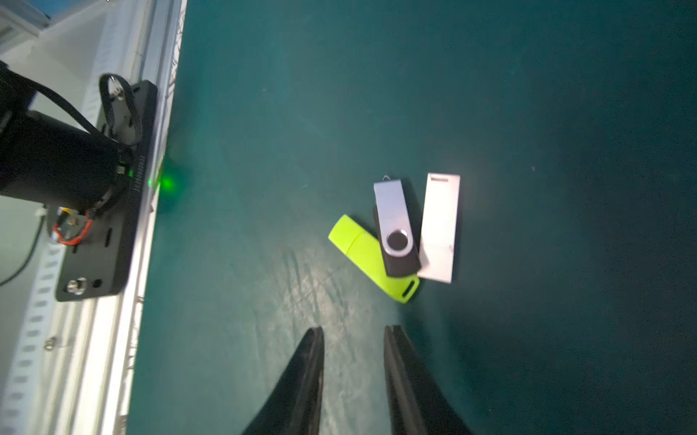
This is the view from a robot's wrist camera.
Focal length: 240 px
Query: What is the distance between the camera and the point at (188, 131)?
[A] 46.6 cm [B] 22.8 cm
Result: B
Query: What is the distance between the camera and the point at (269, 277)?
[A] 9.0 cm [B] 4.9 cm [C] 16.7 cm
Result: C
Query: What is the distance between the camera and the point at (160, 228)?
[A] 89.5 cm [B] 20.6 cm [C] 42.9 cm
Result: B
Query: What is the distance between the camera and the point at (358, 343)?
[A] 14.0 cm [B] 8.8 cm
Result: A
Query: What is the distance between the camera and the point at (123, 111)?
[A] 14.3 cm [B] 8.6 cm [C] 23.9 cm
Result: C
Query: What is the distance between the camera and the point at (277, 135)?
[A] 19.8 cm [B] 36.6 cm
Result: A
